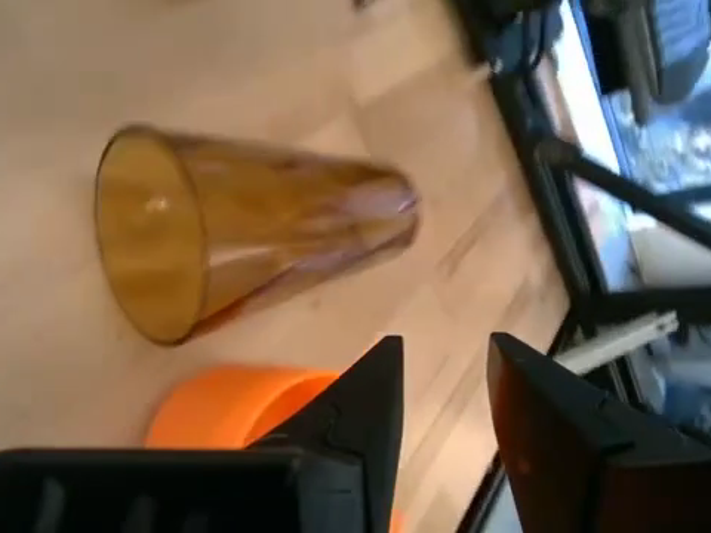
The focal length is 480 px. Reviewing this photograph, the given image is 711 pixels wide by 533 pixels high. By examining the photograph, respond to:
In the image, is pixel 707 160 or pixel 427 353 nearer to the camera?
pixel 427 353

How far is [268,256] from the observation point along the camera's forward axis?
0.201 meters

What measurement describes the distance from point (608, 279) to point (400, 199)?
0.389 meters

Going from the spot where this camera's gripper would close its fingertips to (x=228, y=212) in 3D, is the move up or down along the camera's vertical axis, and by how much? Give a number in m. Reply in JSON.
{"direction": "up", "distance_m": 0.040}

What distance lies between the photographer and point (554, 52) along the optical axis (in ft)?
1.881

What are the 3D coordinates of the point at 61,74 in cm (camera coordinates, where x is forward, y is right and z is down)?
(22.4, -13.1, -8.6)

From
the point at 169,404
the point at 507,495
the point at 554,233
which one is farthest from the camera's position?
the point at 554,233

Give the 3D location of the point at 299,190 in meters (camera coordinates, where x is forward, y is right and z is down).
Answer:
(0.218, -0.024, -0.034)

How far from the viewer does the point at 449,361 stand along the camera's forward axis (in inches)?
15.52

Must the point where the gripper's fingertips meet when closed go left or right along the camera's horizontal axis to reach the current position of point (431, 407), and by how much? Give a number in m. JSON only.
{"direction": "right", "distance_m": 0.042}

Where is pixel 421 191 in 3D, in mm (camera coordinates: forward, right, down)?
(390, 54, -61)

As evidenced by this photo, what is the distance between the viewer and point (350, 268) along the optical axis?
0.261m

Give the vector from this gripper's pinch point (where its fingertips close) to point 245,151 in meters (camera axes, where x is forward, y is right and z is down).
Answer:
(0.100, -0.065, -0.069)

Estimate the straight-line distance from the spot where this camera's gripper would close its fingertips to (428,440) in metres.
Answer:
0.287

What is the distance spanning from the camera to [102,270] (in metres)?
0.229

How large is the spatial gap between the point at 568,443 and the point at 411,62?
0.384 metres

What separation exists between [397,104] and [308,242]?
0.674 ft

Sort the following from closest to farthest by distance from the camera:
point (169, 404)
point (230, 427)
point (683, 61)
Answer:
point (230, 427) → point (169, 404) → point (683, 61)

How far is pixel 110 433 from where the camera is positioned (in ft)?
0.739

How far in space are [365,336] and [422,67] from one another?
234 mm

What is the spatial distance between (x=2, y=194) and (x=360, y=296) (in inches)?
7.98

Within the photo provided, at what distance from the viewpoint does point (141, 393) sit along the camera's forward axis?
236 millimetres

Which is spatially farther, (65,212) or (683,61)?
(683,61)

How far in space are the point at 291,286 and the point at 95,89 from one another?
130 millimetres

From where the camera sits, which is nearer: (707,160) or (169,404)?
(169,404)

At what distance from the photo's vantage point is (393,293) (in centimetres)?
35.6

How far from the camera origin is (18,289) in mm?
207
